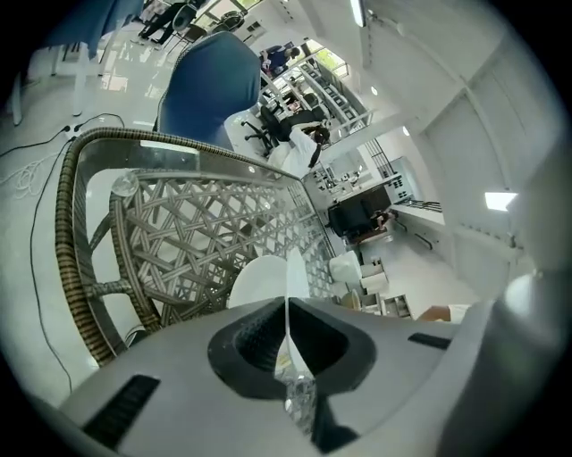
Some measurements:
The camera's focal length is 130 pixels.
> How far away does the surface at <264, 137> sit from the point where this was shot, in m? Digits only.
1.84
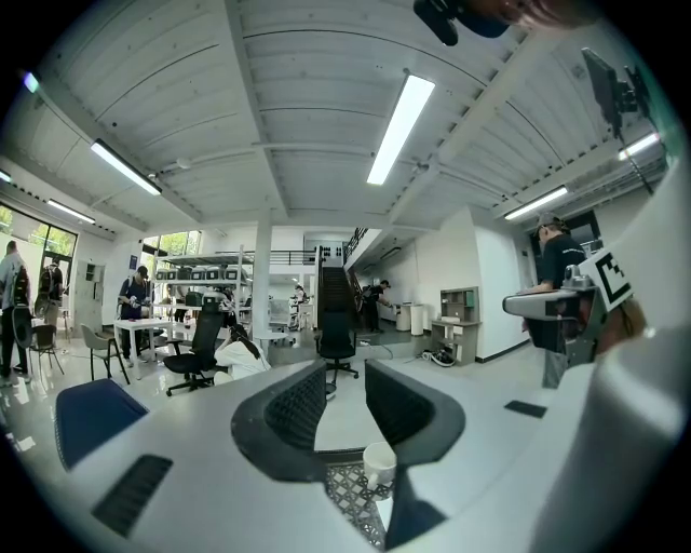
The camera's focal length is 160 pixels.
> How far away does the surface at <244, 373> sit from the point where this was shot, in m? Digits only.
1.22
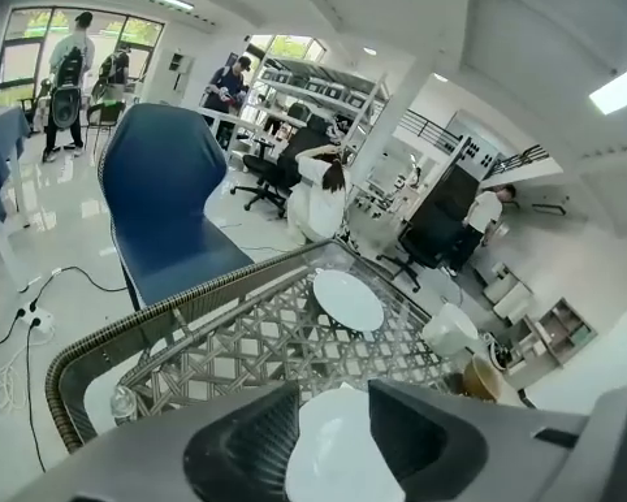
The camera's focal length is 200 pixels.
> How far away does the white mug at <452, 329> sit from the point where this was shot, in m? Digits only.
0.31
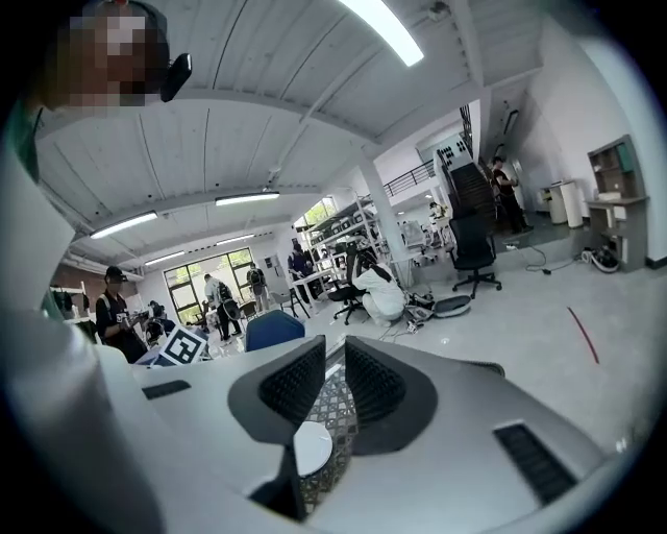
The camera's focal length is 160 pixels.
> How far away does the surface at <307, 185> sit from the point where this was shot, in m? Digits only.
3.68
